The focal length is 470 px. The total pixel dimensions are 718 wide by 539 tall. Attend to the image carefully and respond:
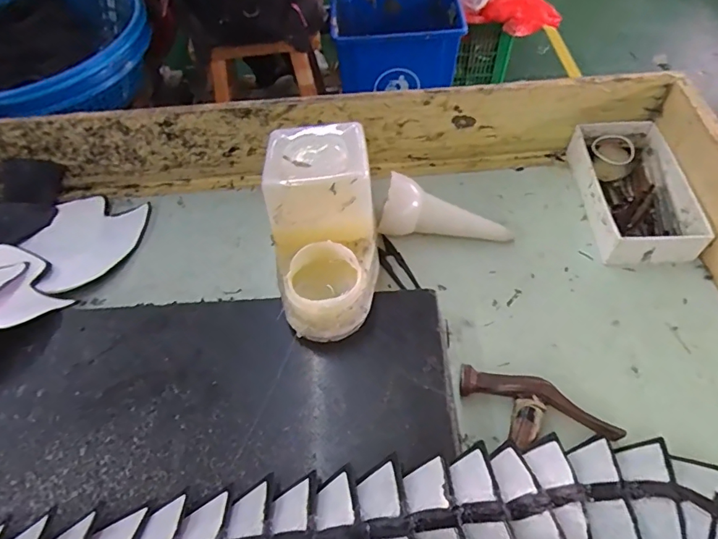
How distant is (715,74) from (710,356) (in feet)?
6.217

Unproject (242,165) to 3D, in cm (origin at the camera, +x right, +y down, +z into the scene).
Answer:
(-15.4, -13.8, 62.9)

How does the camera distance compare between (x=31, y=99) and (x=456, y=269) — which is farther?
(x=31, y=99)

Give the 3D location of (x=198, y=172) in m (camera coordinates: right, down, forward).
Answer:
(-0.215, -0.130, 0.638)

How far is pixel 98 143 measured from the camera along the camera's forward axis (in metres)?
0.577

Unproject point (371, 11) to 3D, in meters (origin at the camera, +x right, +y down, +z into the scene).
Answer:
(0.034, -0.735, 1.353)

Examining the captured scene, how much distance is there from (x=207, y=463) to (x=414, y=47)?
122.4cm

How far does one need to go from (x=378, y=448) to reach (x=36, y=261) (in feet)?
1.411

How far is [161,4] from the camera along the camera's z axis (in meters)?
1.333

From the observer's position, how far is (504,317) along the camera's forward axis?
1.642 ft

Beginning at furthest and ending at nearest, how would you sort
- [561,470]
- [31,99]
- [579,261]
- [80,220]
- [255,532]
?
[31,99]
[80,220]
[579,261]
[561,470]
[255,532]

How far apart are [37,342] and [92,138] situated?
0.249 metres

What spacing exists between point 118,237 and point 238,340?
0.747ft

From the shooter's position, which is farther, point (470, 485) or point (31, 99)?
point (31, 99)

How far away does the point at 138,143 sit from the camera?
22.89 inches

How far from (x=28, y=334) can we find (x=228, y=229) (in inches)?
9.16

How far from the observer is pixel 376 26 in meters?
1.384

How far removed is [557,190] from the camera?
59.2 cm

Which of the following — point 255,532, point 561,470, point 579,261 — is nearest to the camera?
point 255,532

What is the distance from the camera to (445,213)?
1.783ft

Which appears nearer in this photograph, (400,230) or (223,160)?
(400,230)

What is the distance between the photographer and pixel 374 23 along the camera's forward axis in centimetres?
137.6

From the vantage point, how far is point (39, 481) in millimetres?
397
